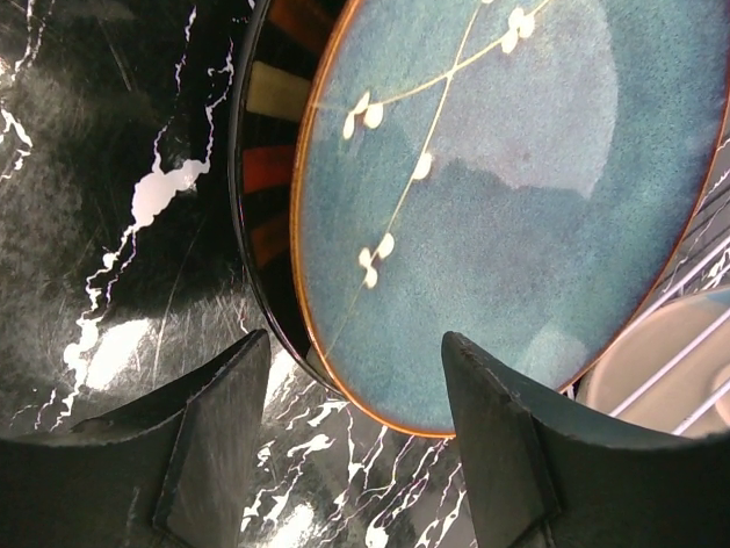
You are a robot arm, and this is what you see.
distance from camera to the dark plate at column 268, row 172? 5.0 in
Depth reading at the teal plate at column 503, row 194? 7.2 in
Looking at this photo, would you say the spot at pixel column 540, row 471 is nearer to the camera than the spot at pixel column 74, row 179? Yes or no? Yes
What distance is the spot at pixel column 161, row 225 from the camera at? 5.6 in
What depth would a depth sensor at the camera report for the spot at pixel column 315, row 354? 6.1 in
Please determine how far apart the teal plate at column 503, row 194 and the dark plate at column 268, row 172 are. 4.0 in
Where along the depth axis is the spot at pixel column 341, row 47, counting from the camera? 4.3 in
